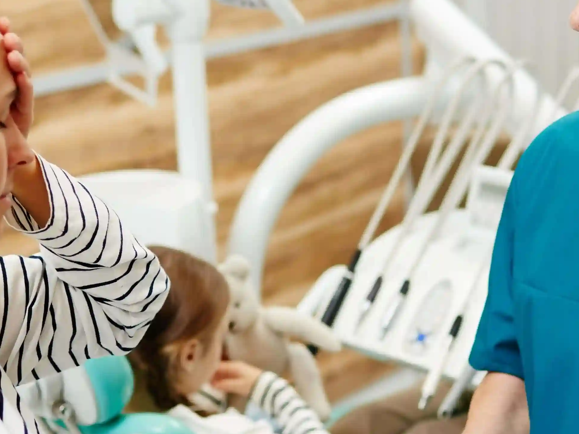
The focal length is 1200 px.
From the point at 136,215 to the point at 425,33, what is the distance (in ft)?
3.46

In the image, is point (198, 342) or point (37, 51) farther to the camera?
point (37, 51)

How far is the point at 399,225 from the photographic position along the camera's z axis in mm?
2738

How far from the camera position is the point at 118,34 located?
2.10m

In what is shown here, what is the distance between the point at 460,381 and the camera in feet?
7.29

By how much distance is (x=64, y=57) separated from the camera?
2.69 m

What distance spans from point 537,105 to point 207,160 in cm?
85

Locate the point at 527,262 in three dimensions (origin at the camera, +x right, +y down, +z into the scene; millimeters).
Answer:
(267, 51, 1340)

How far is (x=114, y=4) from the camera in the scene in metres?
1.96

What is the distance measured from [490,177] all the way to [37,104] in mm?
995

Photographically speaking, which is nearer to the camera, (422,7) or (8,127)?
(8,127)

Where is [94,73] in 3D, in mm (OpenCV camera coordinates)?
(-441, -324, 2743)

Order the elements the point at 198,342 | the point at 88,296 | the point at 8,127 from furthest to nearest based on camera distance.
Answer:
1. the point at 198,342
2. the point at 88,296
3. the point at 8,127

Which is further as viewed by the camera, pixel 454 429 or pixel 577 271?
pixel 454 429

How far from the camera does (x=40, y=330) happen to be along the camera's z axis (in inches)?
47.7

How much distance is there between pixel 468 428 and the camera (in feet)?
4.64

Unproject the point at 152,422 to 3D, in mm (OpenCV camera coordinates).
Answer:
(-177, 267, 1558)

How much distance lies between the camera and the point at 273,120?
3305 millimetres

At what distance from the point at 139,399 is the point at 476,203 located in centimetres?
95

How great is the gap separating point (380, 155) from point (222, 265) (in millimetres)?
1625

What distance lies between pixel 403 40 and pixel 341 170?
0.49 meters

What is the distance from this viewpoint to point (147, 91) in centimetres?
262

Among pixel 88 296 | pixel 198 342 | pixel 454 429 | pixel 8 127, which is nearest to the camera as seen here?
pixel 8 127
